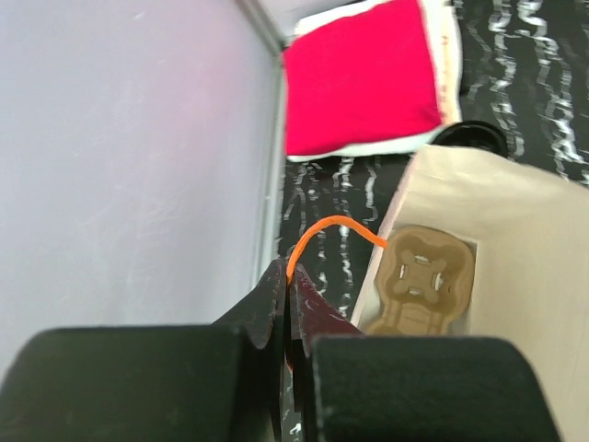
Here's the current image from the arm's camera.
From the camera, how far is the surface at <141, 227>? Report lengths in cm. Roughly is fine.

41 centimeters.

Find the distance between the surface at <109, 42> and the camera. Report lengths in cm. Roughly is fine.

38 centimeters.

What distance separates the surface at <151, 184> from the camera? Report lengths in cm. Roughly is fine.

43 centimeters.

